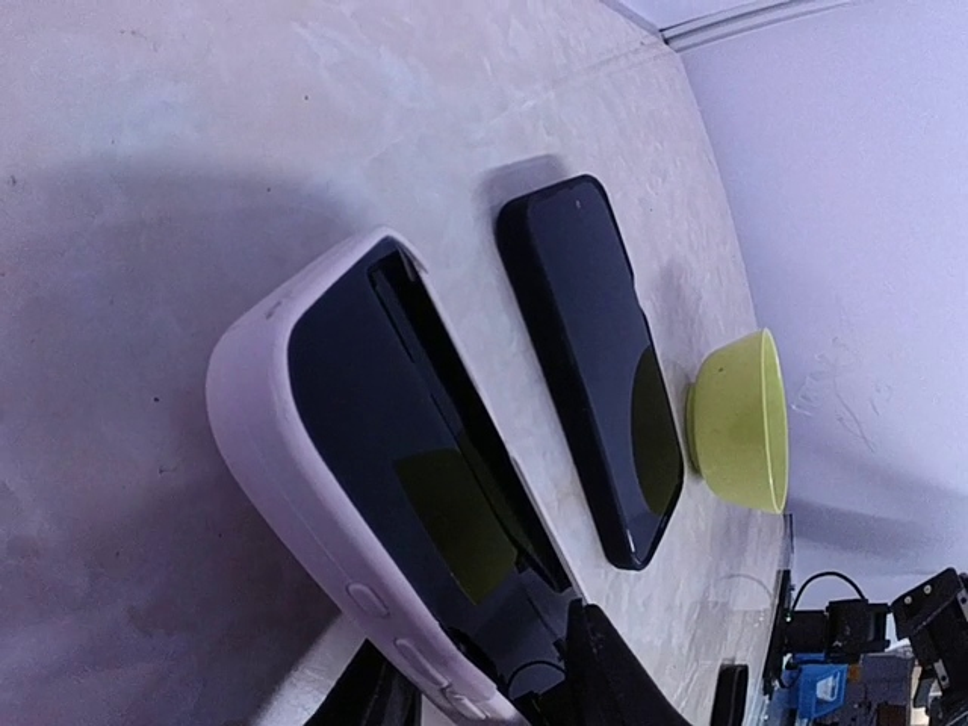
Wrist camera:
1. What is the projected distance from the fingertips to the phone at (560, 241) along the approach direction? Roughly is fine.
I'd say 111 millimetres.
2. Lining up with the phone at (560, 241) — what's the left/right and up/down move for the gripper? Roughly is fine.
Just 24 millimetres to the right and 47 millimetres up.
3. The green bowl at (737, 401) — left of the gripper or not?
Nope
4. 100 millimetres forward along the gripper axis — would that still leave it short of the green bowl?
Yep
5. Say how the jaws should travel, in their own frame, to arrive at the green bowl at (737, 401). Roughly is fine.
In the end effector's own frame, reaching the green bowl at (737, 401) takes a move of 134 millimetres to the right, 47 millimetres down and 165 millimetres forward.
